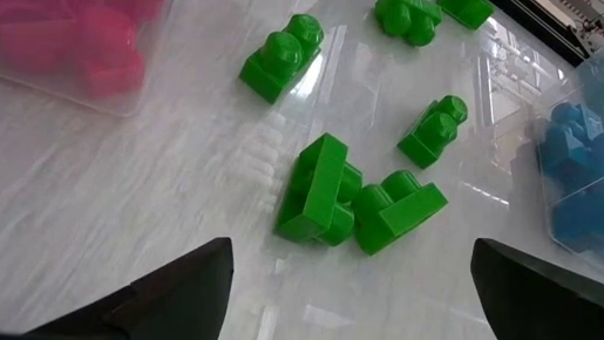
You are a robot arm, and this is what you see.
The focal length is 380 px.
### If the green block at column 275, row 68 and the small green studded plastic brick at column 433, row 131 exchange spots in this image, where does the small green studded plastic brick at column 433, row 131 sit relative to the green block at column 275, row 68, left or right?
left

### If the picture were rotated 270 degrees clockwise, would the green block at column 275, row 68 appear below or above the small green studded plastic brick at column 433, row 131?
below

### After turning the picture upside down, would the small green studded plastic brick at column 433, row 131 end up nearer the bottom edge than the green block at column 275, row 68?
no

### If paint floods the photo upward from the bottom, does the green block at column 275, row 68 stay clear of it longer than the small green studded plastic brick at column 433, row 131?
yes

